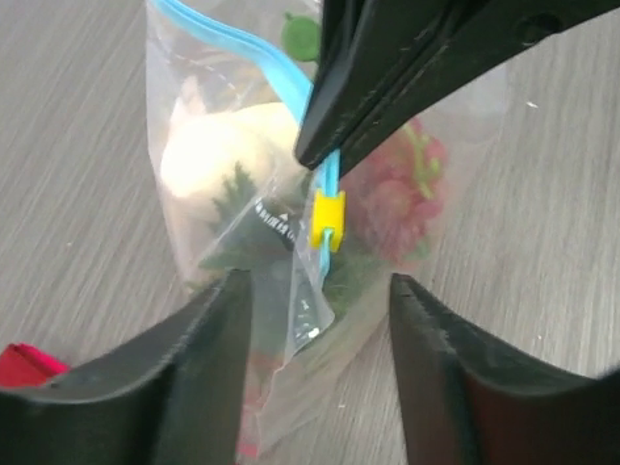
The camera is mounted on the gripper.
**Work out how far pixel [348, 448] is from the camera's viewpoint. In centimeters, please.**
about 34.2 centimeters

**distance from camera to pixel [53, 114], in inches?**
about 19.8 inches

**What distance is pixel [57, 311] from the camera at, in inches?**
about 16.5 inches

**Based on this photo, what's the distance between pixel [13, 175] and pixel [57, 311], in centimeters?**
about 15.0 centimeters

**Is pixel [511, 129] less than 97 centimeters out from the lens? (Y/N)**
Y

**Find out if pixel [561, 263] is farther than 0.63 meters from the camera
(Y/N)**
N

